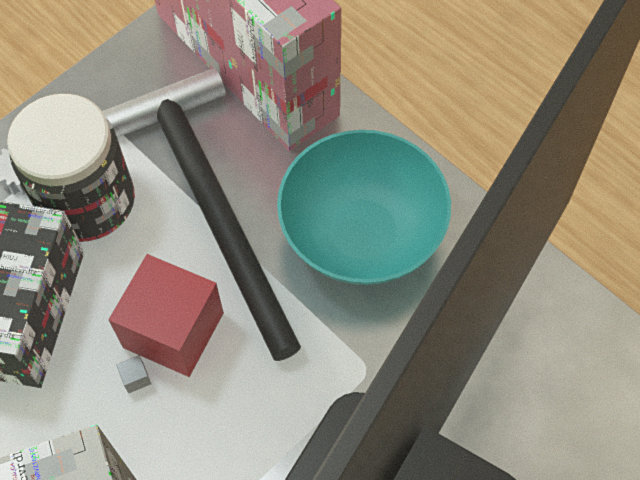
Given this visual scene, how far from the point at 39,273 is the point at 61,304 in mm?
61

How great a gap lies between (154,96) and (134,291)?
0.691 ft

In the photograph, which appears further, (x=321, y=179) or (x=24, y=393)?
(x=321, y=179)

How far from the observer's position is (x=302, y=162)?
86.3 cm

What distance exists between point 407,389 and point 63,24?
1.519 meters

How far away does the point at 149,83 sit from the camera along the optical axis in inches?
37.61

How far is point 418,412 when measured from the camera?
0.464m

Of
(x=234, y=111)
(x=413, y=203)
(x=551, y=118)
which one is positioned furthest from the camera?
(x=234, y=111)

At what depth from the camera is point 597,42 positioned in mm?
399

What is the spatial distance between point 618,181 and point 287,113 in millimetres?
888

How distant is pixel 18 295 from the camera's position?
0.775 meters

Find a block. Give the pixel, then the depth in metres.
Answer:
(133, 374), 0.805 metres

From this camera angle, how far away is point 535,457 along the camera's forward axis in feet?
2.601

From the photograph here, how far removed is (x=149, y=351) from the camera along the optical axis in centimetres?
80.9

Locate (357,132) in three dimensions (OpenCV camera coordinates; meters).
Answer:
(0.032, -0.092, 0.869)

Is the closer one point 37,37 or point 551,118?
point 551,118

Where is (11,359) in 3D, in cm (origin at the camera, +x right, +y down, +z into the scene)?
(-23.2, 9.0, 76.3)

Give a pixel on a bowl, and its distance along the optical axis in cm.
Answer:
(364, 206), 89.0 cm

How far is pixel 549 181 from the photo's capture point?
0.503m
